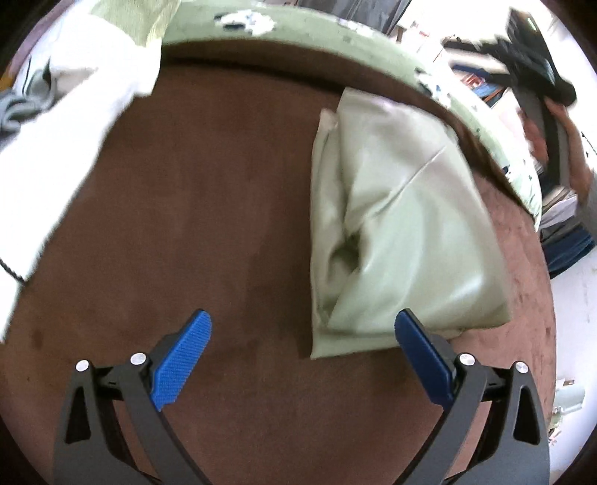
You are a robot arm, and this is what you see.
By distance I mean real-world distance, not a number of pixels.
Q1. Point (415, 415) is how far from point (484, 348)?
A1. ~0.160 m

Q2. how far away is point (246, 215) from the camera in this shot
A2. Around 0.222 m.

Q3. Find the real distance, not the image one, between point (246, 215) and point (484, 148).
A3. Roughly 0.605 m in a straight line.

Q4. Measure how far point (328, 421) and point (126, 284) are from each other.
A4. That's roughly 0.212 m.

